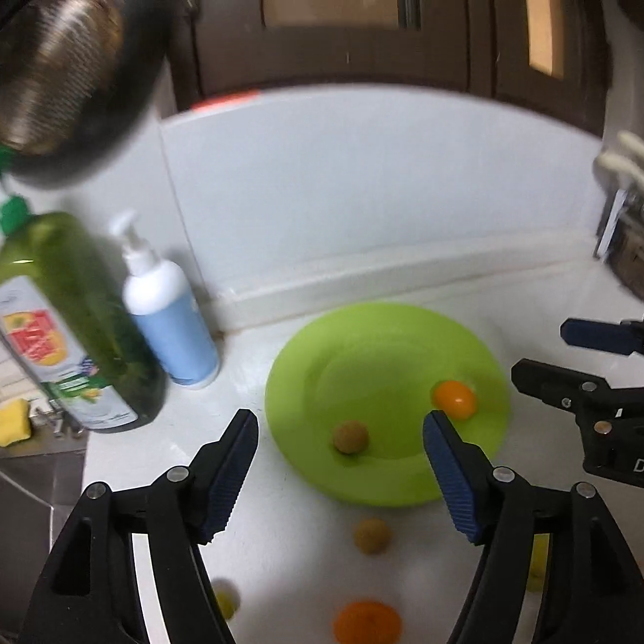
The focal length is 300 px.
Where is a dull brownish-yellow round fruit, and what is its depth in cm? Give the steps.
Position in the image: (350, 437)
Edges: (332, 437), (368, 437)
Span in pixels = 368 - 332 = 36 px
True span: about 2.8 cm
Depth = focal length * true span / span in pixels = 300 * 2.8 / 36 = 23.3 cm
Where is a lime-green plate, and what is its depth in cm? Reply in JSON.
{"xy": [369, 363], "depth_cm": 30.2}
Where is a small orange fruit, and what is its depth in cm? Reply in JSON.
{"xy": [452, 397], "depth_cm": 23.7}
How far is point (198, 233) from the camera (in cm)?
27.4
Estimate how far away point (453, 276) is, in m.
0.397
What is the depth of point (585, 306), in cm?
36.1
